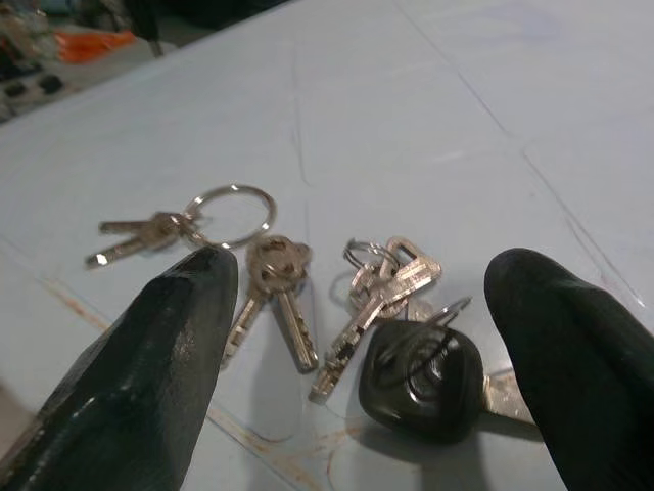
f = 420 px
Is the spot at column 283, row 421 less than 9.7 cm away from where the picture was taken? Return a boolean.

false

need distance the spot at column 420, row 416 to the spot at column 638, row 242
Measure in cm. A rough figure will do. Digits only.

12

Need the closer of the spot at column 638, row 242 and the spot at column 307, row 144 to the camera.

spot at column 638, row 242

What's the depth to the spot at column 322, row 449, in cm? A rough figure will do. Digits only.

12

